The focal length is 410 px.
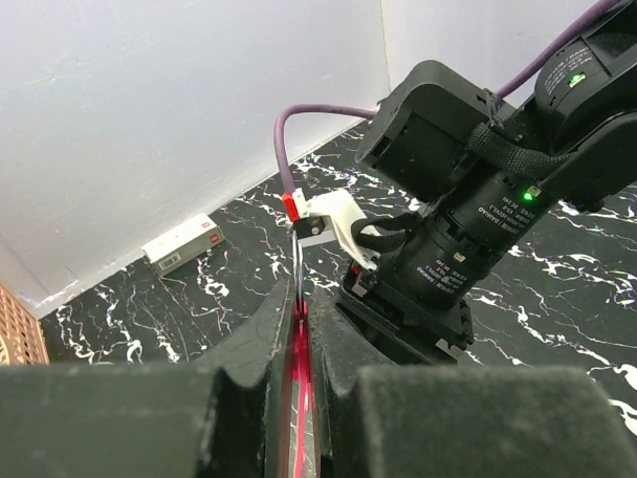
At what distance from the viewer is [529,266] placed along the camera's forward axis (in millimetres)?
484

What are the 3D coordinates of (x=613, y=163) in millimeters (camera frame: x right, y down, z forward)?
(139, -36, 196)

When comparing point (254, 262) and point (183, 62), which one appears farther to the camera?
point (183, 62)

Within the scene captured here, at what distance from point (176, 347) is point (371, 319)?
0.314 metres

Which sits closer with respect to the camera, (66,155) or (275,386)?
(275,386)

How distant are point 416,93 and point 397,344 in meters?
0.161

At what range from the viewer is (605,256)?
473 mm

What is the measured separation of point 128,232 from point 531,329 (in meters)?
0.601

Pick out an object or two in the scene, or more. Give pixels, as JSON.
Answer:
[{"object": "keyring", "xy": [302, 348]}]

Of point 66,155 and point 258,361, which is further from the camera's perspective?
point 66,155

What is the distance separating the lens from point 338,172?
0.742 m

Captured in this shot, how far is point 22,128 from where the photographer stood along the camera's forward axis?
53.5cm

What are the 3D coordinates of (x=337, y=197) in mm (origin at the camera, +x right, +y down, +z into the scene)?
(14, -31, 306)

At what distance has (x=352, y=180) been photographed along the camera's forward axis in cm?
71.0

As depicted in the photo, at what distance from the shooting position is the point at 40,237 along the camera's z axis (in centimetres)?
59.4

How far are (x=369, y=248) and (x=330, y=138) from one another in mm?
591

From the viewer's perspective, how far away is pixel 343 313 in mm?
283

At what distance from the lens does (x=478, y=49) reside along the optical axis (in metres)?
0.722
